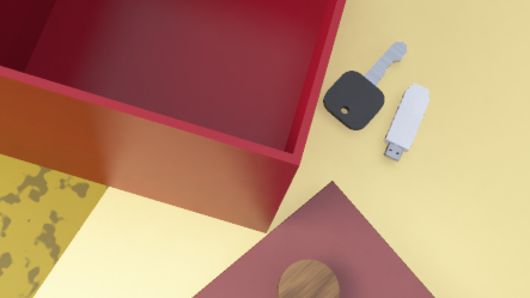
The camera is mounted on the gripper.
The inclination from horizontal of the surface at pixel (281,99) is 0 deg.
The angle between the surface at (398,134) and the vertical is 90 deg.
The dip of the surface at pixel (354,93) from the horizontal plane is 0 deg.
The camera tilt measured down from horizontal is 72 deg.
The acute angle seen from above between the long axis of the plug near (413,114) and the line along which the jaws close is 65 deg.
